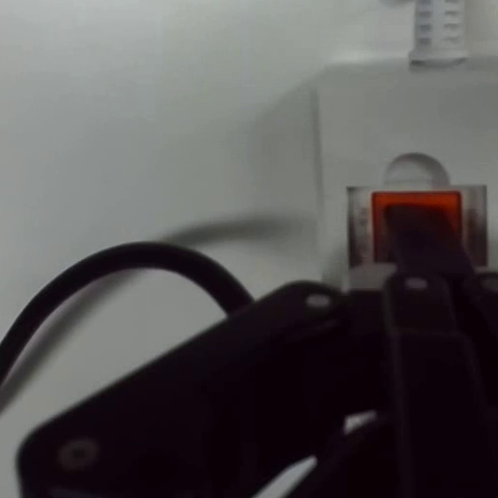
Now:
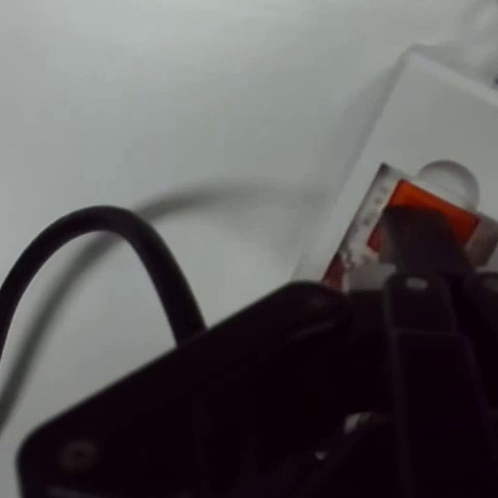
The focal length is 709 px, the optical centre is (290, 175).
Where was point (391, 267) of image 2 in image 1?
on the gripper
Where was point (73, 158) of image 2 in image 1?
[99, 107]
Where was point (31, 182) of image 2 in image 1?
[48, 128]
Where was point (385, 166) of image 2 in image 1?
moved
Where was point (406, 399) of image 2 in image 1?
on the gripper
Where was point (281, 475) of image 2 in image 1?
on the gripper
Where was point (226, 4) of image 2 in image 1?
out of view
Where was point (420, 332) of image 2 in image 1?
on the gripper
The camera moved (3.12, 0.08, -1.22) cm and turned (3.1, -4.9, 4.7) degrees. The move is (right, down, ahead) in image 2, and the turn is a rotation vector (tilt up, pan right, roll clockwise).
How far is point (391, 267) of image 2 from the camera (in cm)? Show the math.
Match in image 1: it moves with the camera, so can't triangulate
Estimated depth: about 14.8 cm
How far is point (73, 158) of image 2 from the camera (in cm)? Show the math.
Match in image 1: (99, 107)
Lens distortion: small
Without the rotation = (99, 107) rotated by (-3.1, 4.9, -4.7) degrees = (160, 160)
Shift in x = 160 - 73 = 87 px
Pixels from centre = 160 - 290 = -130 px
Depth = (focal length * move right - pixels from centre * move ahead) / shift = (709 * 3.12 - (-130) * (-1.22)) / 87 = (2212.08 - 158.6) / 87 = 2053.48 / 87 = 23.6 cm
